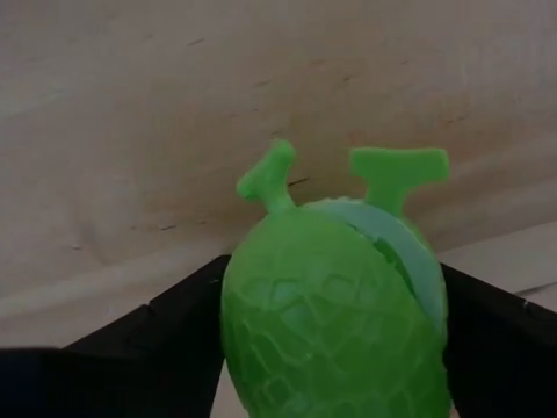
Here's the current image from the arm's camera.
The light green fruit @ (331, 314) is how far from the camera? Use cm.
approximately 7.2 cm

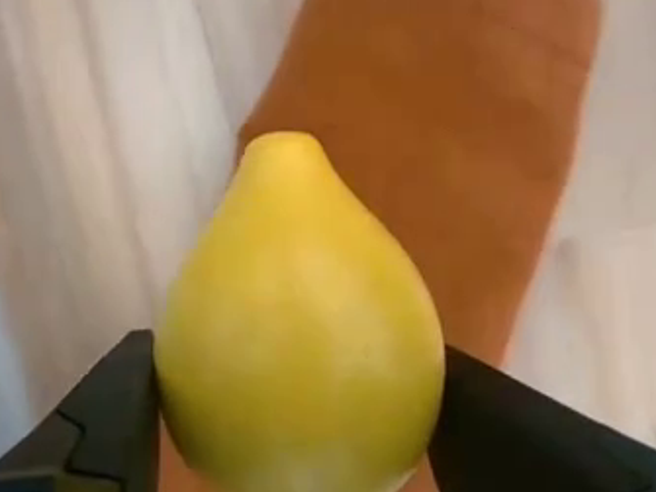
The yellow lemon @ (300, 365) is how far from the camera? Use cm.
approximately 8.5 cm

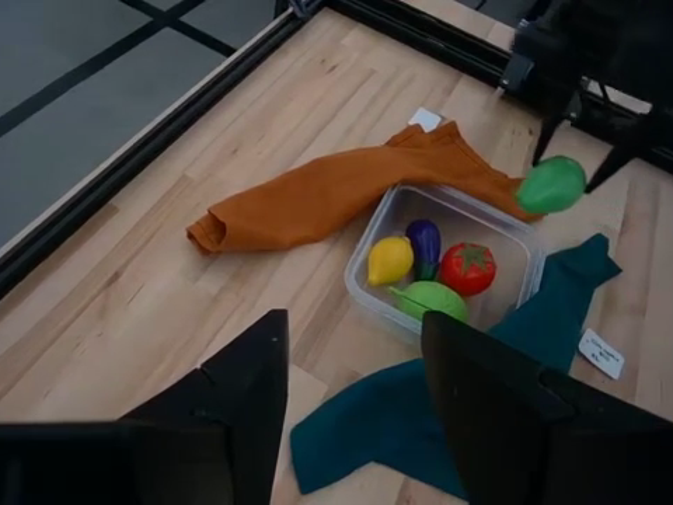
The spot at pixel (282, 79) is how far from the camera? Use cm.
approximately 63.4 cm

